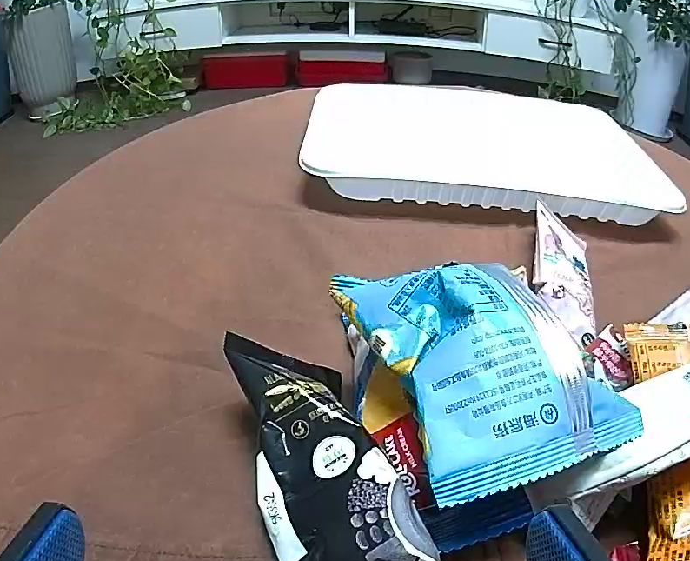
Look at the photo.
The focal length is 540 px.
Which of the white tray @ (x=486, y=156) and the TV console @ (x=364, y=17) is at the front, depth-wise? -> The white tray
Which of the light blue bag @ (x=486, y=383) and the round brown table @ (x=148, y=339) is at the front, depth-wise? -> The light blue bag
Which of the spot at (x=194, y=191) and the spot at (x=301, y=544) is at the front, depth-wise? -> The spot at (x=301, y=544)
